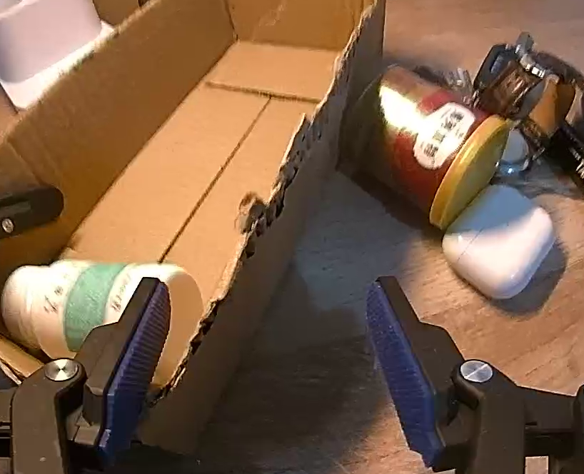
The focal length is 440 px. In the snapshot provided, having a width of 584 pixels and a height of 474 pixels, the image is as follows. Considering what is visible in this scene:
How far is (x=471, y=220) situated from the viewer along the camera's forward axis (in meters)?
0.183

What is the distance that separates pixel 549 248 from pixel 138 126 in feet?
0.730

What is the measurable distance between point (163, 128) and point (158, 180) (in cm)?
4.1

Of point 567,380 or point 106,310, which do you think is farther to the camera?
point 567,380

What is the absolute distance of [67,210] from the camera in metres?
0.202

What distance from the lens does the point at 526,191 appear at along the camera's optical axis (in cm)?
21.3

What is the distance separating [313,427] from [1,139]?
0.177 metres

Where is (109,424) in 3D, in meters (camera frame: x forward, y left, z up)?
(0.070, 0.032, -0.035)

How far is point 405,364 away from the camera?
0.088 meters

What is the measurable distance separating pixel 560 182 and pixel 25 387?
25.4 centimetres

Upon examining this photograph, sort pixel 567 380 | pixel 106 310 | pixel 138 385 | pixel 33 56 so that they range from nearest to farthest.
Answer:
pixel 138 385
pixel 106 310
pixel 567 380
pixel 33 56

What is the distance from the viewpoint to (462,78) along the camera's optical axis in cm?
26.7

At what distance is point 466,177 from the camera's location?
17.1cm

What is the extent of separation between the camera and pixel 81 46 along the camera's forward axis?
294 mm

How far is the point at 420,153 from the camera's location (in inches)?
6.84

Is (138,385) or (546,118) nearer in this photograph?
(138,385)

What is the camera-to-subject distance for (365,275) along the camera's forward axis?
195 millimetres

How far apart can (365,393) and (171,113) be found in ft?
0.626

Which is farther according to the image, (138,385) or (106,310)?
(106,310)

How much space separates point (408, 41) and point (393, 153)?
16.2 centimetres

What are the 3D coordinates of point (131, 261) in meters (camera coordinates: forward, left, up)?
(0.200, 0.076, -0.013)

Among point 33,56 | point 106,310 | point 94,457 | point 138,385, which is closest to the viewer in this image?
point 94,457

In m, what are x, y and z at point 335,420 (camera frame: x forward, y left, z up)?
(0.161, -0.017, -0.072)
